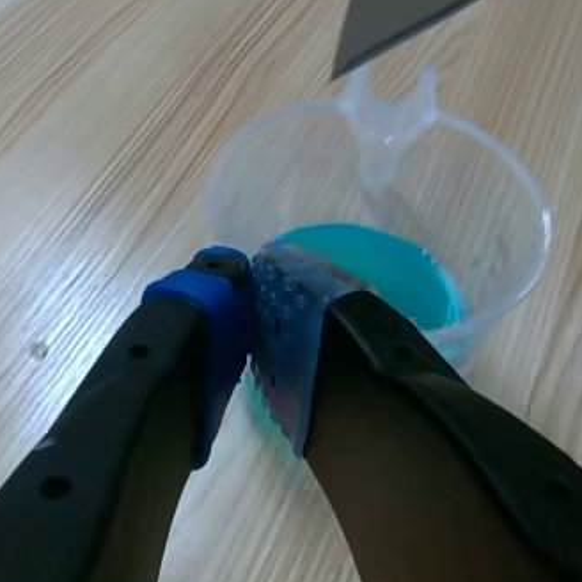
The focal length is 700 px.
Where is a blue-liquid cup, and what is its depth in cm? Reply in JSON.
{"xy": [400, 194], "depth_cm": 23.6}
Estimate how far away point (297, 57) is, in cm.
36.6
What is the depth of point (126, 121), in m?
0.342
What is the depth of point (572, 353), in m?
0.255
